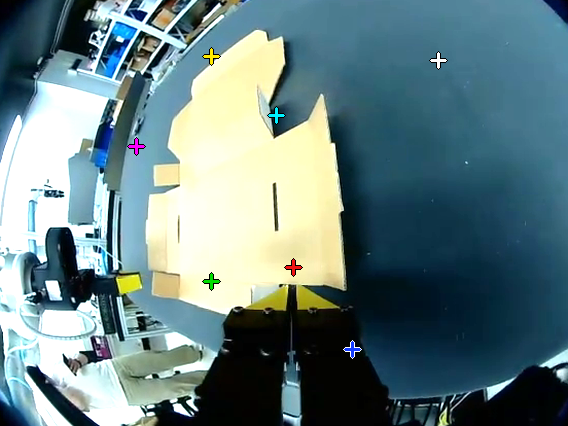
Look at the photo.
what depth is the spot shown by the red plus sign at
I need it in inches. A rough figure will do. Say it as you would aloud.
Seven inches
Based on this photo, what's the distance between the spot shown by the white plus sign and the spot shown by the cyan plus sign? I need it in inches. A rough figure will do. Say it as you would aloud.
Seven inches
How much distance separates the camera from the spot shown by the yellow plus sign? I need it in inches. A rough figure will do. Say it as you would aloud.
Fourteen inches
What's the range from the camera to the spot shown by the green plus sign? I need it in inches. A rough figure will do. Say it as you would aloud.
Ten inches
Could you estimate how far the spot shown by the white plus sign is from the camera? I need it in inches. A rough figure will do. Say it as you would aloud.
Four inches
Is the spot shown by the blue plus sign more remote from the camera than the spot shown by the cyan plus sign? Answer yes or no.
No
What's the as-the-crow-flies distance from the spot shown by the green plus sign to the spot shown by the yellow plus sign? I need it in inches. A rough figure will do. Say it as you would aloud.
Seventeen inches
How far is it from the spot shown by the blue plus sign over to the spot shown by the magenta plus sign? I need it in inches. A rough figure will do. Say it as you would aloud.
Thirty-two inches
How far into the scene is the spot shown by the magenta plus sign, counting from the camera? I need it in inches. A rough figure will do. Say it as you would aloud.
Twenty-four inches
